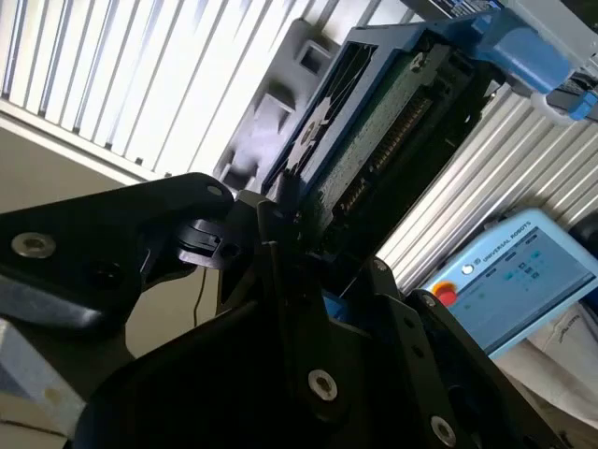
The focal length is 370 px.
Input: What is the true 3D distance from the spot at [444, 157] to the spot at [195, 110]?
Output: 40.6 centimeters
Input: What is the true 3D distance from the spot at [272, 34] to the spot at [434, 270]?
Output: 41.3 centimeters
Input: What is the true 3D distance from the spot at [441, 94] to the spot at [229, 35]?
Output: 37.8 centimeters
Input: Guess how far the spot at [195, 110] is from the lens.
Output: 44.9 centimeters
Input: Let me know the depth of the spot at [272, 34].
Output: 40.8 centimeters
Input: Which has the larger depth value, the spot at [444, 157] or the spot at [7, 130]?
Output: the spot at [7, 130]
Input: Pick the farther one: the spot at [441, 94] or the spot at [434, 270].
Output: the spot at [434, 270]
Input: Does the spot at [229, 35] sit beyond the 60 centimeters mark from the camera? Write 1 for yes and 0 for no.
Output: 0
